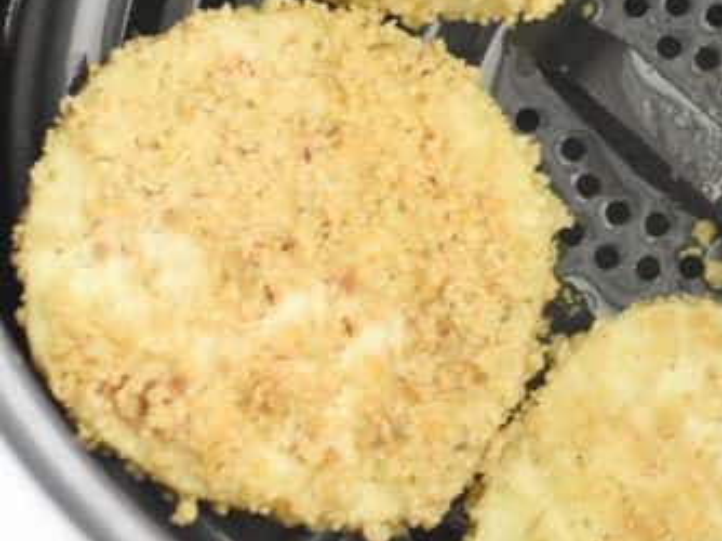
Give me the depth of the round breaded patty at pixel (290, 265).
44.5 centimeters
Quick one: depth of the spot at (234, 414)?
43.7 centimeters
i need the depth for the spot at (684, 96)
48.3 centimeters
Measure how far the spot at (509, 485) and the round breaded patty at pixel (290, 265) are from each other.
4.5 centimeters
I want to know how far the spot at (327, 14) is from the camera.
46.6 centimeters
Find the real distance, not the image one, between the spot at (327, 14) and the spot at (684, 96).
5.7 centimeters
From where this photo was taken, how far away is the spot at (509, 485)?
44.9 centimeters
